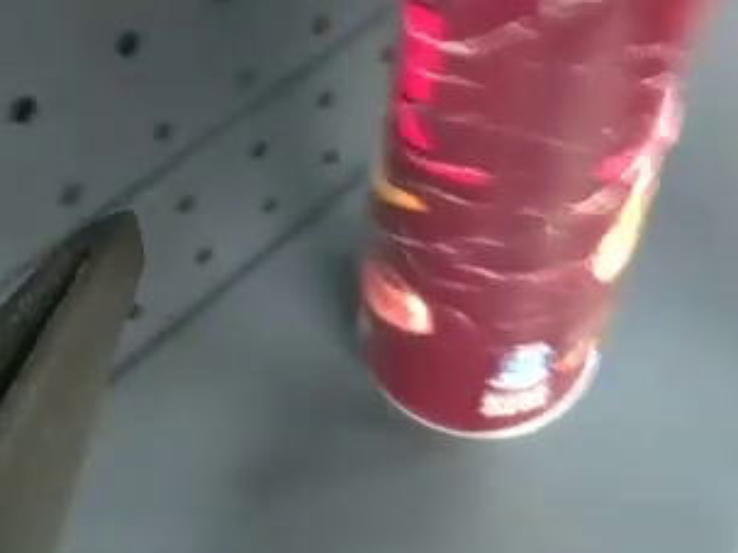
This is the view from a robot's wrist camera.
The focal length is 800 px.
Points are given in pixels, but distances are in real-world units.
The spot at (295, 230) and the spot at (456, 179) sit about 0.12m from each other.
The distance between the camera and the spot at (466, 461) comes out to 0.21m.
The depth of the spot at (456, 179) is 0.14m.
